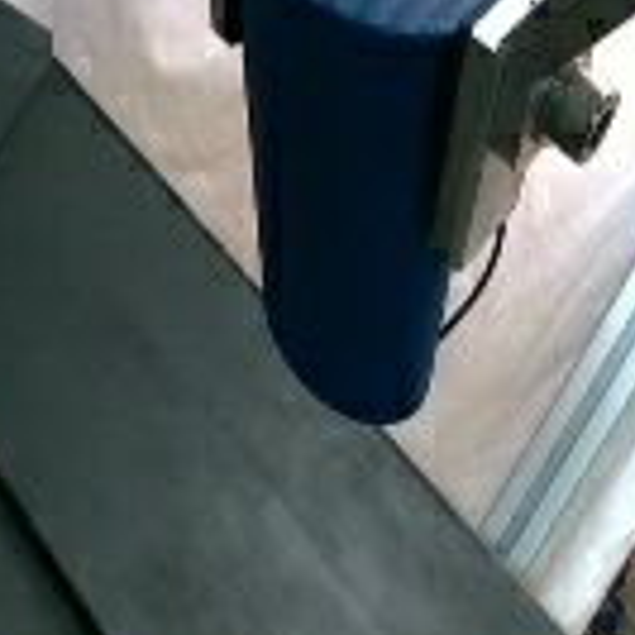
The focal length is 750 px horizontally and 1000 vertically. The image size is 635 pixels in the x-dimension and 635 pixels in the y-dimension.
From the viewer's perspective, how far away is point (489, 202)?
122 mm

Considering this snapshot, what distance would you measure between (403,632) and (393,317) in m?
0.34

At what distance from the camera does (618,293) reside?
534 millimetres

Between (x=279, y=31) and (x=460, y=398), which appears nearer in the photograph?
(x=279, y=31)

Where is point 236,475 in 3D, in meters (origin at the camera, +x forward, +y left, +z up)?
(0.481, 0.052, -0.075)

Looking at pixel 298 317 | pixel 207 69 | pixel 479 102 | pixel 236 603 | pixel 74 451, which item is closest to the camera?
pixel 479 102

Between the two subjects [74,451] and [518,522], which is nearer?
[74,451]

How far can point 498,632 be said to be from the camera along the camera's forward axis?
459 millimetres

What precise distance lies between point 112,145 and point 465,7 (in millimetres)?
528

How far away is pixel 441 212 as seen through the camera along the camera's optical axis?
125 mm

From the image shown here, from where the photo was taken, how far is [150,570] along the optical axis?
0.44 metres

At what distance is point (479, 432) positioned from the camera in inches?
22.81

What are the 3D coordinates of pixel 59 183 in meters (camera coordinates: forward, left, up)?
(0.571, 0.199, 0.078)

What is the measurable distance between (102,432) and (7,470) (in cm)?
5.9

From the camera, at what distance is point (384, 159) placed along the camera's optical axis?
121mm

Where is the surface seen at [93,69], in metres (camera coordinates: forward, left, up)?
(0.712, 0.218, 0.181)

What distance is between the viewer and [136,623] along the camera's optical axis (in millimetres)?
428

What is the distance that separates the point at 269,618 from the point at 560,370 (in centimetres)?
26.2

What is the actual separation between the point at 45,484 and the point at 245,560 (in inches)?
5.01

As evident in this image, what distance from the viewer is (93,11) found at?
722 mm

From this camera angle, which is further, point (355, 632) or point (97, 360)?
point (97, 360)

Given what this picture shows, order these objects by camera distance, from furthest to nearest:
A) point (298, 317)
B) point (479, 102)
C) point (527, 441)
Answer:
point (527, 441) → point (298, 317) → point (479, 102)

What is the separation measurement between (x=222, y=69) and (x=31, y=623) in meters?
0.40
